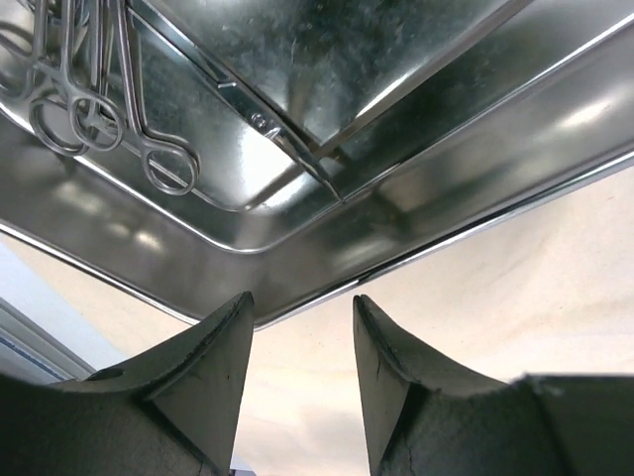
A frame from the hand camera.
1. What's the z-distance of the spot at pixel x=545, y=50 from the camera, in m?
0.119m.
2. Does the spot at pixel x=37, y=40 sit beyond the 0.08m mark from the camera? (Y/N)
Y.
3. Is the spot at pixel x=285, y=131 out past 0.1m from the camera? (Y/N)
Y.
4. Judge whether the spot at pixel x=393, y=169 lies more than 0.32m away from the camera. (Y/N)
N.
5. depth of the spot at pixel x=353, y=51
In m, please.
0.125m.
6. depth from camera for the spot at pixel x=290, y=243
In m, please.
0.199m.
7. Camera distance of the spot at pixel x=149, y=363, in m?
0.071m.
